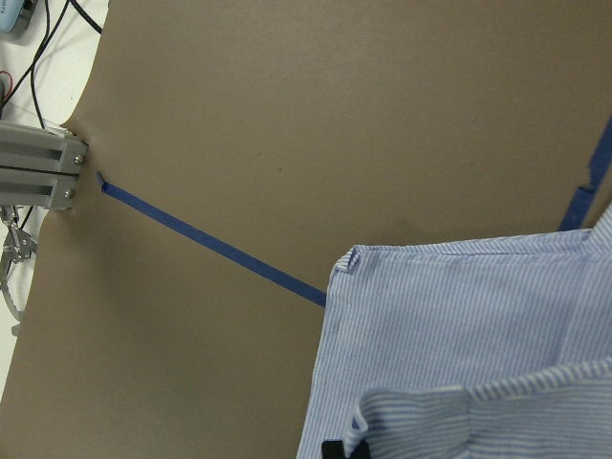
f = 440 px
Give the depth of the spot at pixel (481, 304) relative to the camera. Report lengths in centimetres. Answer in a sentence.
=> The distance between the lens and the spot at pixel (481, 304) is 26.5 centimeters.
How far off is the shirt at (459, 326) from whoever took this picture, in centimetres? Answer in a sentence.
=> The camera's distance to the shirt at (459, 326) comes out to 27.0 centimeters.
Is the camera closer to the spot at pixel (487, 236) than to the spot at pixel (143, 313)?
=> yes
